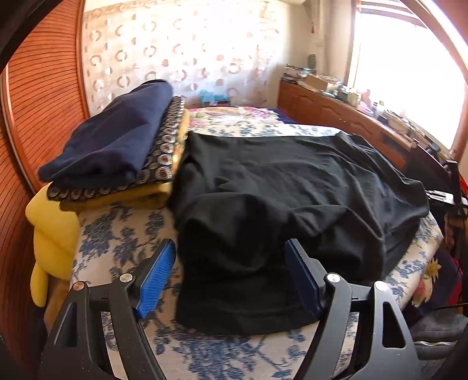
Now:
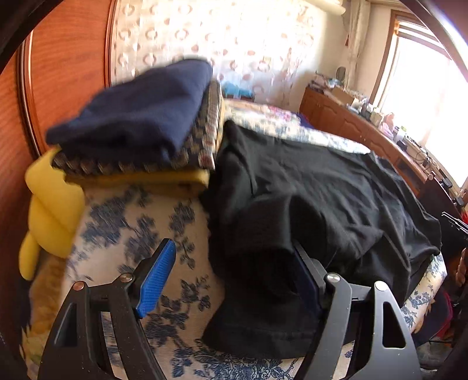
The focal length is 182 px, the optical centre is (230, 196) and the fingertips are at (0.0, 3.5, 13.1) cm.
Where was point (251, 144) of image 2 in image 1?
[213, 150]
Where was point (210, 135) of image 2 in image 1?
[165, 151]
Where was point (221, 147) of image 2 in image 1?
[182, 158]
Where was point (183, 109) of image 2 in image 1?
[139, 135]
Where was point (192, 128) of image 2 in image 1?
[151, 148]
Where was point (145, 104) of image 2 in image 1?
[110, 136]
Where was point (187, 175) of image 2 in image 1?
[150, 188]
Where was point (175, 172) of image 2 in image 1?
[141, 187]
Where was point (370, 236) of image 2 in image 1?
[329, 213]
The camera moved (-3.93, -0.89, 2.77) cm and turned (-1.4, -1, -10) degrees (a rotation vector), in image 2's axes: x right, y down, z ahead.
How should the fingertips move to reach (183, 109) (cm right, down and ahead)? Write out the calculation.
In image 1: (139, 135)
Lens distortion: too large to triangulate
Depth by eye ≈ 14.7 cm
Right of the camera ≈ -4.2 cm
Down from the camera ≈ -7.9 cm
Offset = (right, down, depth) - fingertips = (-4.2, -7.9, 14.7) - (0.0, 3.5, 13.1) = (-4.2, -11.4, 1.6) cm
Between the fingers? no
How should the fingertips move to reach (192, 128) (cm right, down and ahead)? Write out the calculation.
In image 1: (151, 148)
Lens distortion: too large to triangulate
Depth by eye ≈ 15.9 cm
Right of the camera ≈ -3.5 cm
Down from the camera ≈ -6.4 cm
Offset = (right, down, depth) - fingertips = (-3.5, -6.4, 15.9) - (0.0, 3.5, 13.1) = (-3.5, -9.9, 2.8) cm
Between the fingers? no
